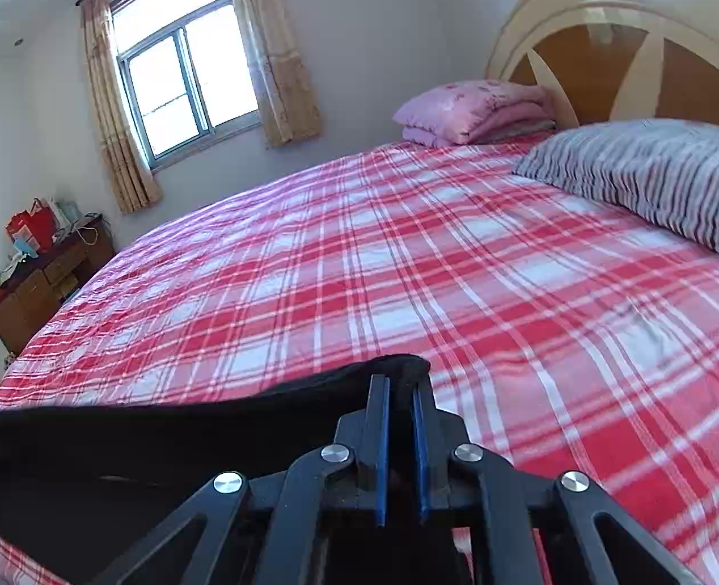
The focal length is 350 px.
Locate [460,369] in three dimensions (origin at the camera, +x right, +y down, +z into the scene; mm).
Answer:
(71, 55, 236)

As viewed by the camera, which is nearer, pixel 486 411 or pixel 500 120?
pixel 486 411

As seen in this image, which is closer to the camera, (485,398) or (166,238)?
(485,398)

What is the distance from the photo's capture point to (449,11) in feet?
5.038

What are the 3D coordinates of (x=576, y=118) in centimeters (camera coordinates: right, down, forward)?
(67.4, -55.9, 84.3)

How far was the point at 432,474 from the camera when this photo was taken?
0.070 m

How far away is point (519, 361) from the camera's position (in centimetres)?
22.2

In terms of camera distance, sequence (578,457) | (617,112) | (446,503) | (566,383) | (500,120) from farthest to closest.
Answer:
(500,120), (617,112), (566,383), (578,457), (446,503)

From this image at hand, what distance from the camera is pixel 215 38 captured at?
70.88 inches

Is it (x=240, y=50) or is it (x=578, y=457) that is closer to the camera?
(x=578, y=457)

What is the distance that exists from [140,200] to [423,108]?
6.940 ft

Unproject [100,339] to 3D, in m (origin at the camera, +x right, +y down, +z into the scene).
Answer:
(-0.541, 0.095, 0.569)

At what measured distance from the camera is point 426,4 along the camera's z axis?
168.4cm

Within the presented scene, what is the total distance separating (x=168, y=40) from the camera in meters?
1.748

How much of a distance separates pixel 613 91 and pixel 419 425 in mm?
1008

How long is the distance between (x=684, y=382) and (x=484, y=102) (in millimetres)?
1009

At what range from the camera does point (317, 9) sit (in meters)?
1.694

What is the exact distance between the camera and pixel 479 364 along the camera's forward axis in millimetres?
233

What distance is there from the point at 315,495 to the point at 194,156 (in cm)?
258.3

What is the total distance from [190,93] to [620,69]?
2492 millimetres

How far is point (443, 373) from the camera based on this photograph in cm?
24.0

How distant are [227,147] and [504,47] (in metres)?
1.828

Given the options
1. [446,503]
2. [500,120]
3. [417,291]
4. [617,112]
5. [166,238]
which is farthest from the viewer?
[166,238]
